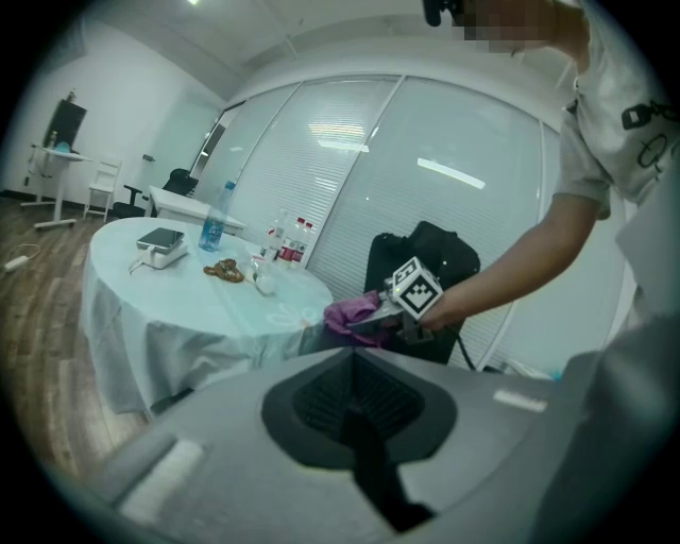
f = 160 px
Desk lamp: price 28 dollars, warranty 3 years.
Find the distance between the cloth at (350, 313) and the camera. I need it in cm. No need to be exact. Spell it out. thirty-one centimetres
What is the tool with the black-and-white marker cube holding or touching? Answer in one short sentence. It appears to be holding a piece of purple fabric.
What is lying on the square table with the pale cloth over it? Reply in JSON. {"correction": "The table with the pale cloth is round, not square.", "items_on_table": ["bottles", "a white box-like item with a dark-screened device on top", "a brown twisted item"]}
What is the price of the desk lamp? 28 dollars
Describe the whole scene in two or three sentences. This is a wide-angle view of an office-like room with a wood-look floor and glass partitions with blinds. A covered table with several items on it stands to the left, and other furniture is visible further back. On the right, a person in a light short-sleeved top is reaching forward with a hand-held tool.
